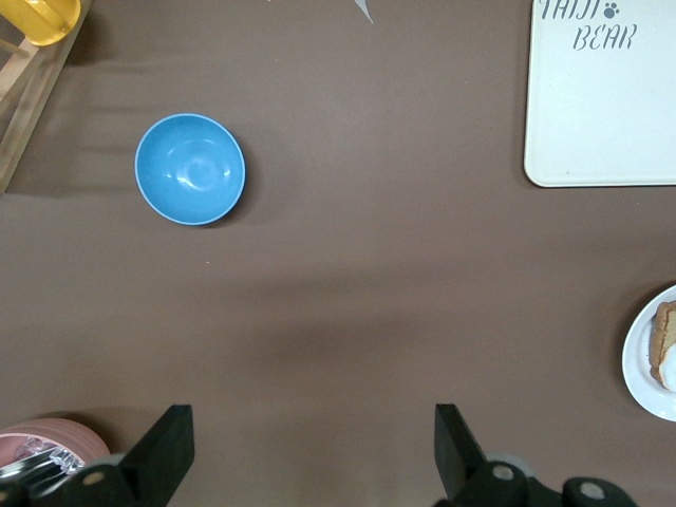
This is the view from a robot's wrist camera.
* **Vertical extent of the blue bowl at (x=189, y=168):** 4.2 centimeters.
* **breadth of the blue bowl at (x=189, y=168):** 13.3 centimeters.
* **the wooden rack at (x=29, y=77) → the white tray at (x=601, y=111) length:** 73.4 centimeters.
